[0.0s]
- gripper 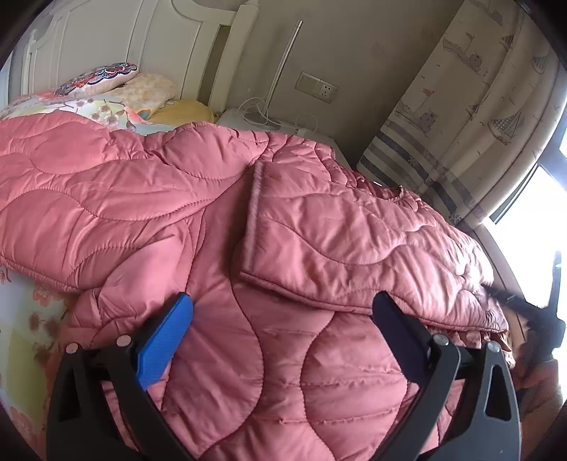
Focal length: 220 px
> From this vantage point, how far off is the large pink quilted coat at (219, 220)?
approximately 151 millimeters
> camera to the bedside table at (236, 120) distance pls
approximately 753 millimeters
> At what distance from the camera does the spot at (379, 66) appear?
approximately 704 millimeters
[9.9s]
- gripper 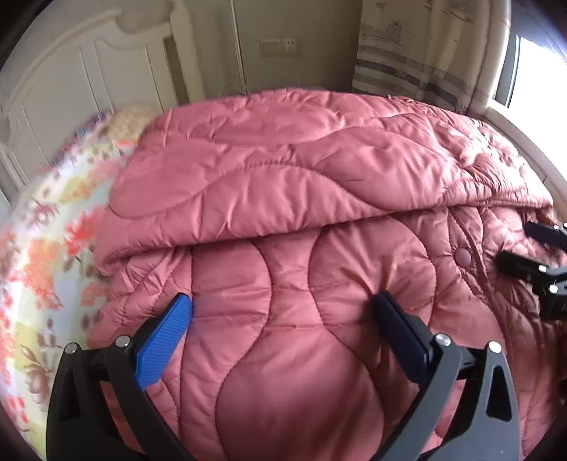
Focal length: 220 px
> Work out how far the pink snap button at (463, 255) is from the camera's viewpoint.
approximately 106 millimeters
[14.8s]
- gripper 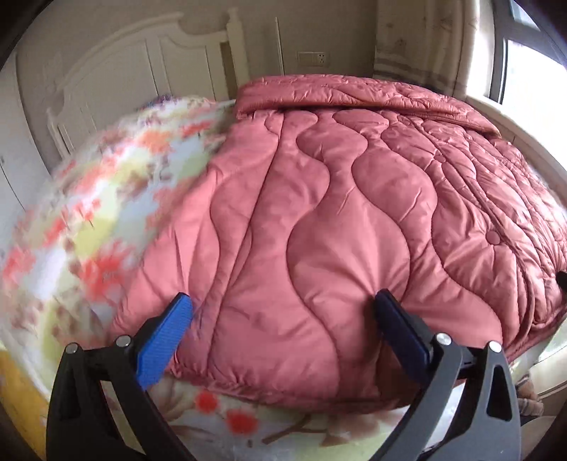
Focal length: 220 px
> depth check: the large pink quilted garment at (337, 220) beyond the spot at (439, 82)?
no
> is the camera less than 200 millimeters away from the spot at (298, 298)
yes
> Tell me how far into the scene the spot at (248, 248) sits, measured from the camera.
approximately 129 millimeters
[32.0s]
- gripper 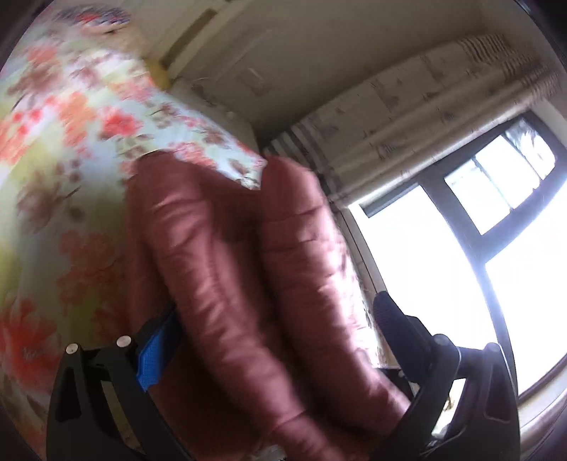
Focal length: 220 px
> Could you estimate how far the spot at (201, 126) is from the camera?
approximately 415 millimeters
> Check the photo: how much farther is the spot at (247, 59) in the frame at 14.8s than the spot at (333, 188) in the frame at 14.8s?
approximately 713 millimeters
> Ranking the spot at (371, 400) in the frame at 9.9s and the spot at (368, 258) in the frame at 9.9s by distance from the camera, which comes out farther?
the spot at (368, 258) in the frame at 9.9s
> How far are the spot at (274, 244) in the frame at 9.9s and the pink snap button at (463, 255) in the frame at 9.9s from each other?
approximately 124 millimeters
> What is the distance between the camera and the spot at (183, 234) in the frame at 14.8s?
approximately 130 millimeters
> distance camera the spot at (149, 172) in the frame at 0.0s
approximately 139 millimeters
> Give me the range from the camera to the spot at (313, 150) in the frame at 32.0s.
approximately 1033 millimeters
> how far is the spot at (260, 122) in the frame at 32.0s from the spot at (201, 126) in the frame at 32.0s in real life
approximately 879 millimeters
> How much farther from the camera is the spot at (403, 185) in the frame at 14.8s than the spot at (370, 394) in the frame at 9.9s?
76 millimeters
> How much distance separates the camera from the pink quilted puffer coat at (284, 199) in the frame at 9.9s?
approximately 108 millimeters
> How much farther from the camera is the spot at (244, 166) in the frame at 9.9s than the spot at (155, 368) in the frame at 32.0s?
51 millimeters
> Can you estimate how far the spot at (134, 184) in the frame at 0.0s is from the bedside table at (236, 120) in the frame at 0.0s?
approximately 748 millimeters
